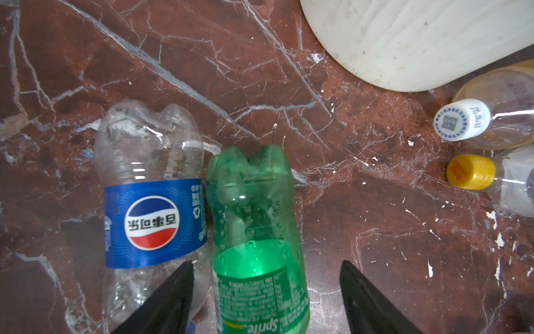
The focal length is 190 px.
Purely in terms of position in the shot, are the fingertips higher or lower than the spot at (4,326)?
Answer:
higher
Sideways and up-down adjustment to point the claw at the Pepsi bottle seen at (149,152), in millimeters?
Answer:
65 to the left / 47 up
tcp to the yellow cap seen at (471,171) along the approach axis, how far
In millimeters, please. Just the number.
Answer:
81
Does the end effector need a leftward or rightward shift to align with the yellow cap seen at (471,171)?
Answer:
right
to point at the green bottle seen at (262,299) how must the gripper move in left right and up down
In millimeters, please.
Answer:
1 to the left / 15 down
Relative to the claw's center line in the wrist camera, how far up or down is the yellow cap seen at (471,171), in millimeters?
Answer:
11 up
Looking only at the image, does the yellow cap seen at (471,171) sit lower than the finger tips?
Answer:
no
